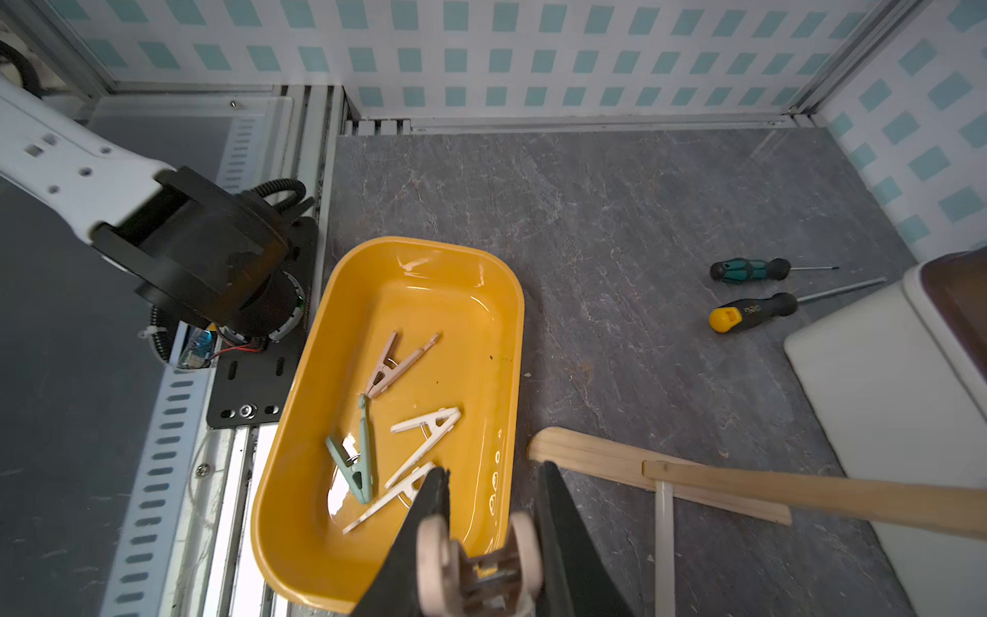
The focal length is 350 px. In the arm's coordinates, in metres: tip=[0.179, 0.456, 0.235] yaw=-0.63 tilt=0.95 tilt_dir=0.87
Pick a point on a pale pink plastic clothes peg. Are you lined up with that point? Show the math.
Pale pink plastic clothes peg: pixel (470, 561)
Going straight down, the gripper lands at: (460, 494)
Gap right in the picture ≈ -0.006 m (as if seen from straight overhead; perspective puts the point's pixel right of the landing spot)
Gap up in the picture ≈ -0.013 m
Picture right, in the arm's axes = (cos(yaw), sin(yaw)) = (cos(-0.63), sin(-0.63)) = (0.808, -0.589)
Picture up, in the arm's axes = (-sin(yaw), cos(yaw)) = (0.589, 0.808)
Move = gap right × picture right + gap up × picture up = -0.006 × (0.808, -0.589) + (-0.013) × (0.589, 0.808) = (-0.013, -0.007) m
Target = tip + move = (0.179, 0.456) + (-0.013, -0.007) = (0.166, 0.449) m
Length of the move = √((-0.013)² + (-0.007)²) = 0.015 m
Lined up (within 0.02 m)? 0.015 < 0.02, so yes
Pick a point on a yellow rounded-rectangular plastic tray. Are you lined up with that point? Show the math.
Yellow rounded-rectangular plastic tray: pixel (514, 330)
Going straight down, the gripper lands at: (460, 494)
Gap right in the picture ≈ 0.038 m
Gap up in the picture ≈ 0.112 m
Picture right, in the arm's axes = (cos(yaw), sin(yaw)) = (cos(-0.63), sin(-0.63)) = (0.808, -0.589)
Picture up, in the arm's axes = (-sin(yaw), cos(yaw)) = (0.589, 0.808)
Move = gap right × picture right + gap up × picture up = 0.038 × (0.808, -0.589) + 0.112 × (0.589, 0.808) = (0.097, 0.068) m
Target = tip + move = (0.179, 0.456) + (0.097, 0.068) = (0.276, 0.524) m
Length of the move = √(0.097² + 0.068²) = 0.118 m
Lined up (within 0.02 m)? 0.118 ≥ 0.02, so no
